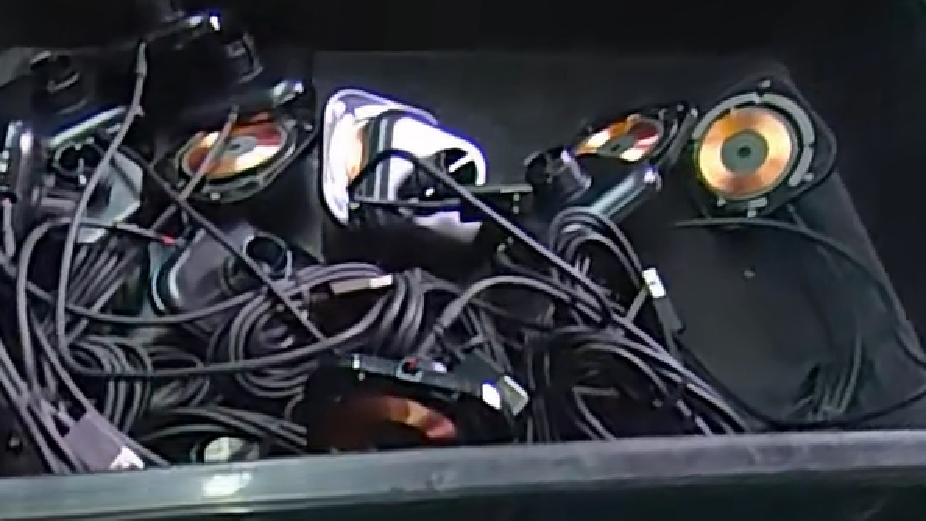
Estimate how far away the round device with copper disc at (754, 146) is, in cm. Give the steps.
Edge pixels: (694, 197), (824, 121)
Real span: about 6.4 cm
Span in pixels = sqrt((824 - 694)^2 + (197 - 121)^2) = 151 px
Focal length: about 980 px
Depth = focal length * real span / span in pixels = 980 * 6.4 / 151 = 41.5 cm
